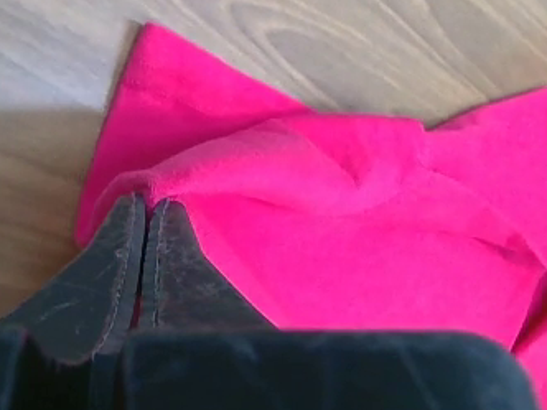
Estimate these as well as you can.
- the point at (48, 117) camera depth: 215 mm.
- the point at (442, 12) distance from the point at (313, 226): 144 mm.
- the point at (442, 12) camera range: 355 mm.
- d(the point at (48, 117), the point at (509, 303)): 328 mm.
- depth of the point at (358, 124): 302 mm.
